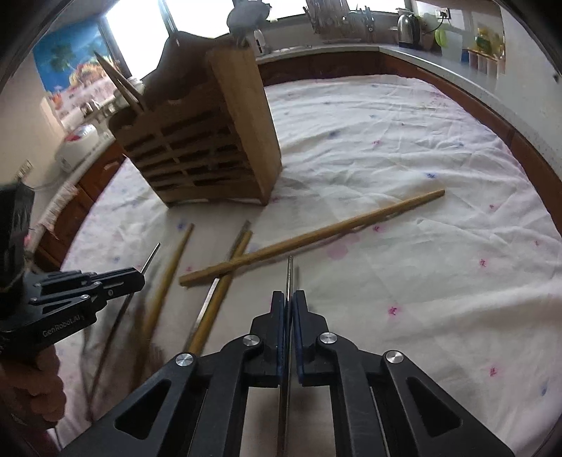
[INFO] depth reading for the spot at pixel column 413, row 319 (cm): 10.8
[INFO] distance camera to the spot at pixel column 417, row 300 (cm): 11.3
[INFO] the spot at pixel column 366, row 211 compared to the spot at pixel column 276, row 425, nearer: spot at pixel column 276, row 425
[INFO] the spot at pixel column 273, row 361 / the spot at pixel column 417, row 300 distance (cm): 9.9
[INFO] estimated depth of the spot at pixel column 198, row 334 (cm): 13.3
